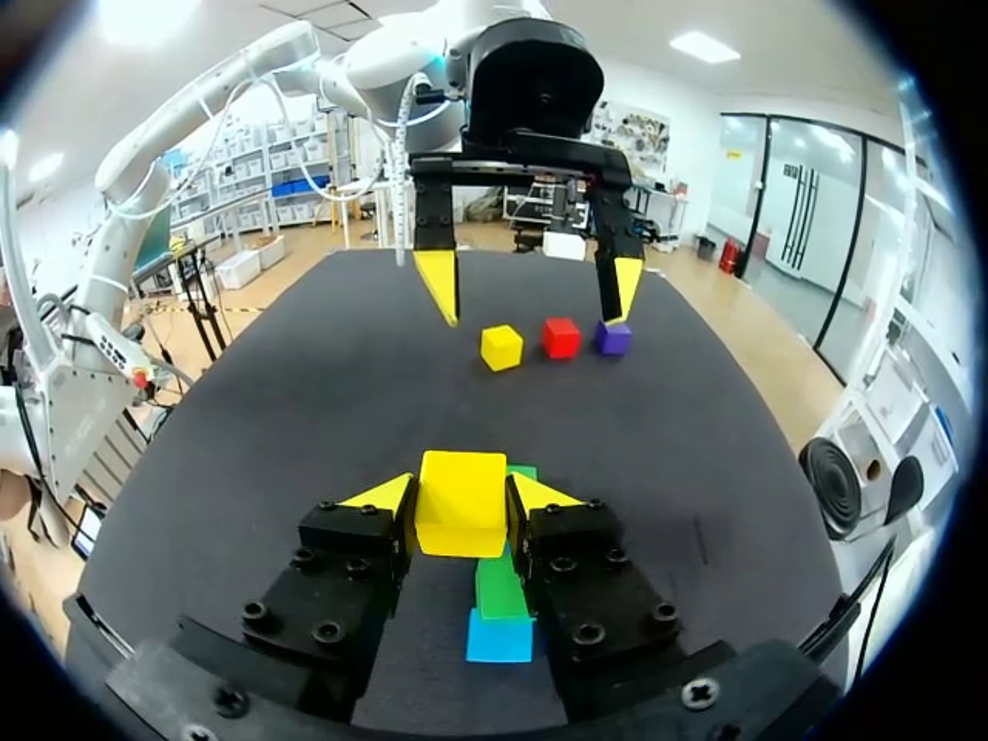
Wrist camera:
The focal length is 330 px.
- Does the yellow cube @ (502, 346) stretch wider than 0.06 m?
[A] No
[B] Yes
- [A]
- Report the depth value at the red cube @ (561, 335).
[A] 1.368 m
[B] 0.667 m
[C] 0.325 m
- [C]
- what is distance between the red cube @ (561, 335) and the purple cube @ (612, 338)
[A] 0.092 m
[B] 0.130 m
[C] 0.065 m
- [C]
